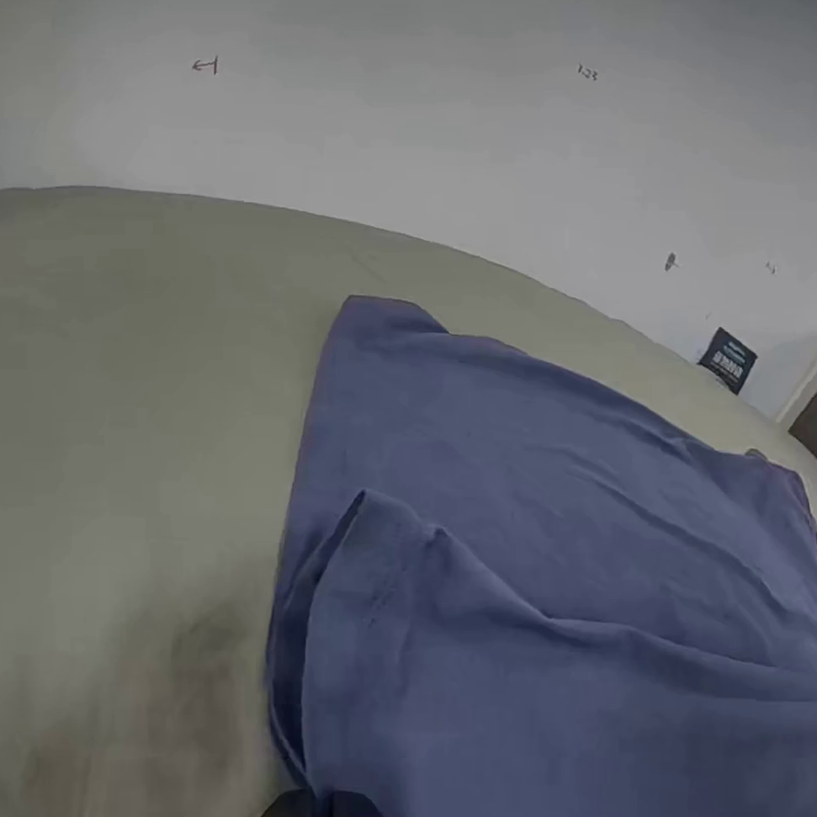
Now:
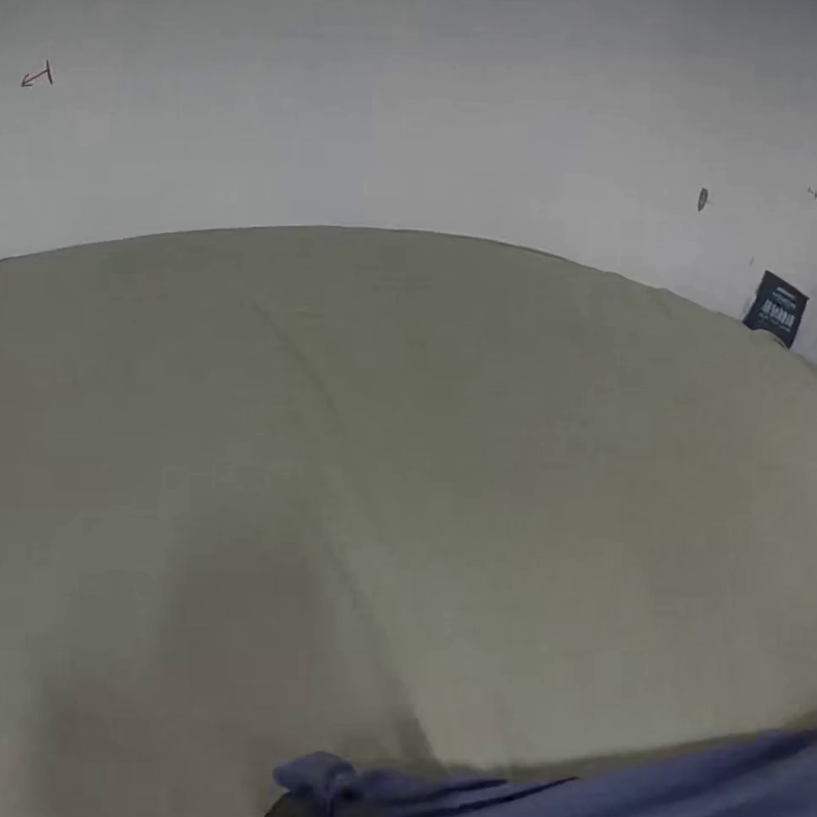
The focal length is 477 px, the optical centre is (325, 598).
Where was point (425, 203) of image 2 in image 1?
[456, 230]
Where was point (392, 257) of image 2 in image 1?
[427, 254]
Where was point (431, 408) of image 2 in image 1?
[439, 305]
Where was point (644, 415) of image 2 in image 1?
[564, 346]
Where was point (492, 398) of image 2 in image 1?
[473, 311]
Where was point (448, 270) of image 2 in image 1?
[462, 268]
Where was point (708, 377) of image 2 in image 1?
[628, 358]
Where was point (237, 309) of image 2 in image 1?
[335, 249]
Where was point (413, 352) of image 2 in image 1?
[433, 288]
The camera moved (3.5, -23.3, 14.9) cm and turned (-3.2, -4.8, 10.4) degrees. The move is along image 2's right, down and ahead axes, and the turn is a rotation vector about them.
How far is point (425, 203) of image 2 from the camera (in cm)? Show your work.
In image 1: (456, 230)
Lens distortion: too large to triangulate
Estimated depth ≈ 49.5 cm
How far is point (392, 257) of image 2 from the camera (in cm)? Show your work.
In image 1: (427, 254)
Lens distortion: too large to triangulate
Estimated depth ≈ 40.1 cm
